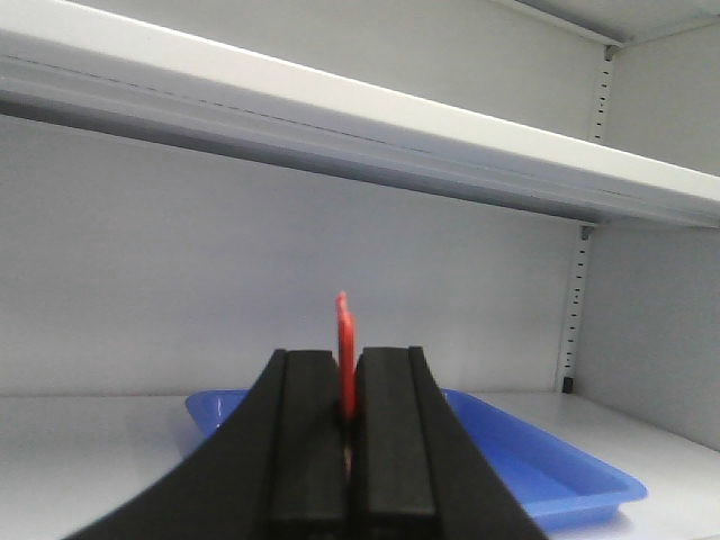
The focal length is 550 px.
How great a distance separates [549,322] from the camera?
0.86 meters

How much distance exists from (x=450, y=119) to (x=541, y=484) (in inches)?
13.95

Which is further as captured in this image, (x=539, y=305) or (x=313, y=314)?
(x=539, y=305)

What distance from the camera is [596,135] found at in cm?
87.4

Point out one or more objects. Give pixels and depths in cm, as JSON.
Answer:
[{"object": "red spoon", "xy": [345, 354], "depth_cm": 10.2}]

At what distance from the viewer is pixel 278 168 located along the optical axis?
2.142 ft

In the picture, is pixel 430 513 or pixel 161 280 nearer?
pixel 430 513

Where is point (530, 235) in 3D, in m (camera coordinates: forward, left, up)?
(0.834, -0.274, 0.015)

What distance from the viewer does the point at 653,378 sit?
766 mm

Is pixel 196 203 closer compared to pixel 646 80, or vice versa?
pixel 196 203

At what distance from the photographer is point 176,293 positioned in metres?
0.61

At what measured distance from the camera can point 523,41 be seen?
2.627 feet

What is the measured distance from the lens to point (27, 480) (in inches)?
15.65

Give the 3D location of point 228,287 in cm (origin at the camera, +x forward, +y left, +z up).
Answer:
(63.8, 13.7, -4.9)

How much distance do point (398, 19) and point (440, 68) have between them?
84 millimetres

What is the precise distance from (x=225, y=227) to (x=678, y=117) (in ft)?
2.07

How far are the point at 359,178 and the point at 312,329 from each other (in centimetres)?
19.5

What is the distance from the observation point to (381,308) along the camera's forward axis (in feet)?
2.39
